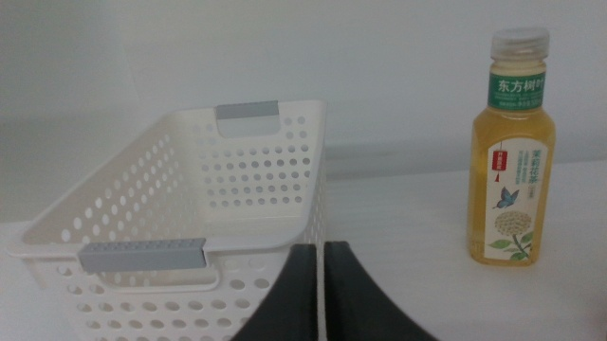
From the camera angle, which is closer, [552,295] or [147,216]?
[552,295]

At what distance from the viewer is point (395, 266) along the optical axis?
41.6 centimetres

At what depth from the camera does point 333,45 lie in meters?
0.557

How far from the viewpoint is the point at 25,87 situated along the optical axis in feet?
1.971

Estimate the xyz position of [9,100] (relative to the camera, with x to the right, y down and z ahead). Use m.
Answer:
(-0.424, -0.102, 0.611)

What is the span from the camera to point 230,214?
0.518 m

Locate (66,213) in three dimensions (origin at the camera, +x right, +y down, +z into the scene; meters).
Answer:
(-0.169, 0.029, 0.303)

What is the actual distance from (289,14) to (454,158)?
0.304 m

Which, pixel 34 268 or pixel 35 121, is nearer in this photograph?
pixel 34 268

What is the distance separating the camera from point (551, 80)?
1.807 ft

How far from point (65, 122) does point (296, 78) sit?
341mm

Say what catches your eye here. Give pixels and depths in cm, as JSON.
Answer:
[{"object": "dustbin", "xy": [190, 218], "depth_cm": 49.6}, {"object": "juice bottle", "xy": [513, 147], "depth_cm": 33.9}]

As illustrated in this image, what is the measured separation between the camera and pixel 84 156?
646 millimetres

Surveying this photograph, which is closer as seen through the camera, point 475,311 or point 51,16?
point 475,311

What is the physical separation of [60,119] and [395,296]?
1.740 ft

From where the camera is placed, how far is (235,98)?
0.597 m

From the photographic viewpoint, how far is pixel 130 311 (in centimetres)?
27.3

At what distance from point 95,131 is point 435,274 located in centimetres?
50.8
